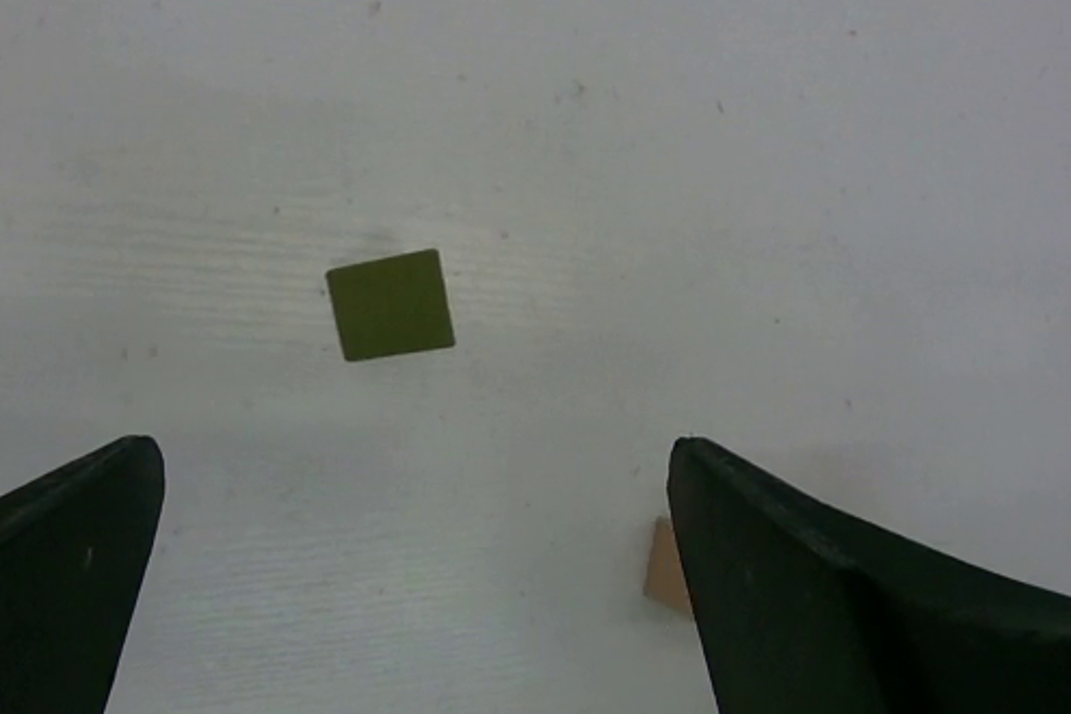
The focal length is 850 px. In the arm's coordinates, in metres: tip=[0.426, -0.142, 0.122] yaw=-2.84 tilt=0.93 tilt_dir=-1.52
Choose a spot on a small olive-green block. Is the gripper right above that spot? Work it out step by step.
Small olive-green block: pixel (388, 299)
Going straight down, the gripper lands at: (295, 451)
Offset right in the image ≈ 0.025 m
Offset up in the image ≈ 0.046 m
Image right, in the arm's axes = (cos(yaw), sin(yaw)) = (cos(-2.84), sin(-2.84)) = (-0.955, -0.297)
Image up, in the arm's axes = (-sin(yaw), cos(yaw)) = (0.297, -0.955)
Move = offset right × image right + offset up × image up = 0.025 × (-0.955, -0.297) + 0.046 × (0.297, -0.955) = (-0.010, -0.051) m
New position = tip + move = (0.426, -0.142) + (-0.010, -0.051) = (0.416, -0.193) m
Distance to move = √((-0.010)² + (-0.051)²) = 0.052 m
Lined up (within 0.02 m)? 0.052 ≥ 0.02, so no
